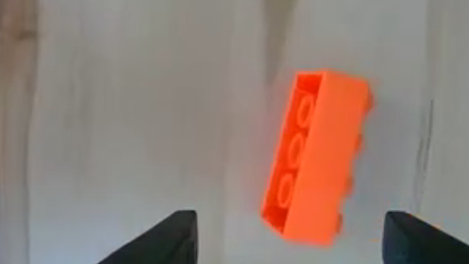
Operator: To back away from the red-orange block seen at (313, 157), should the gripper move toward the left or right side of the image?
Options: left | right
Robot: left
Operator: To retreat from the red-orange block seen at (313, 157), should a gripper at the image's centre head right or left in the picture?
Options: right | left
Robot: left
